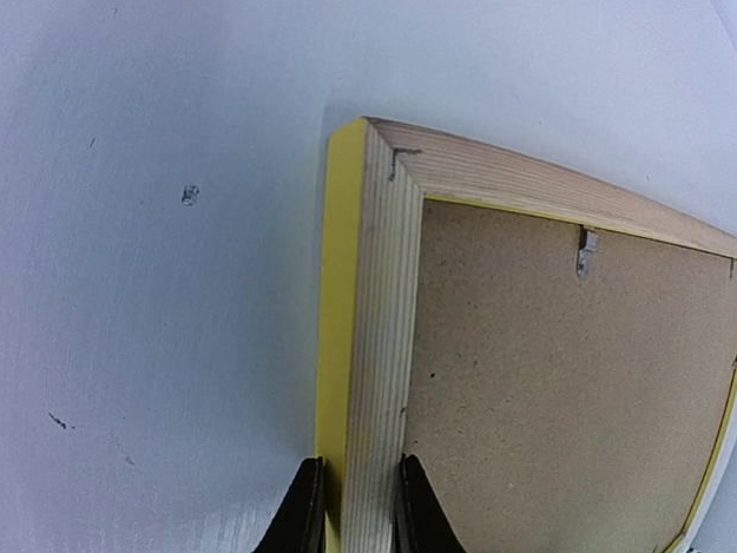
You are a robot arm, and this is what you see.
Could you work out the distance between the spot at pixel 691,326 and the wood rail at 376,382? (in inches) Looks like 8.9 inches.
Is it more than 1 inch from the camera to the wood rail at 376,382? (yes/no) Yes
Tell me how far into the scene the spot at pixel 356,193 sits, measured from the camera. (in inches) The camera is 3.2 inches from the spot at pixel 356,193.
